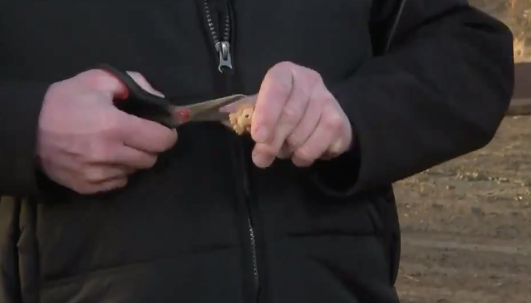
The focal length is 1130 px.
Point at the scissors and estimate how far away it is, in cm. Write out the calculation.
Pixel: (165, 106)
Edges: (97, 68), (228, 118)
Size in pixels = √((228 − 97)² + (118 − 68)²) = 140 px
Actual size ≈ 12.5 cm
Distance from the camera = focal length × actual size / size in pixels = 1130 × 12.5 / 140 = 100.9 cm
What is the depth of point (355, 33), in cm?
113.6
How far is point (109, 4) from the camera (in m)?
1.05
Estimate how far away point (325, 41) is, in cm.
111.1
